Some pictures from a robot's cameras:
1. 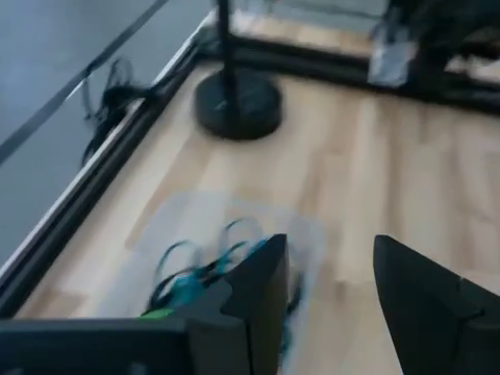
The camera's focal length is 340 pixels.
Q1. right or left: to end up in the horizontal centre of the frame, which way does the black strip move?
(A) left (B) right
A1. B

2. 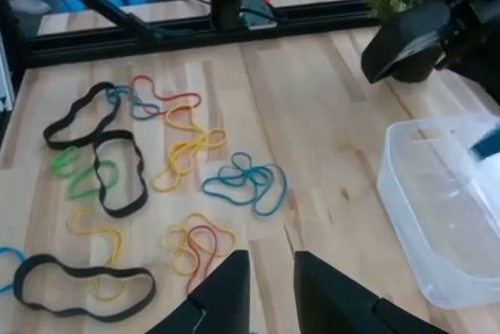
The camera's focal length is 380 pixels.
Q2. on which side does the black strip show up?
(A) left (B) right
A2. A

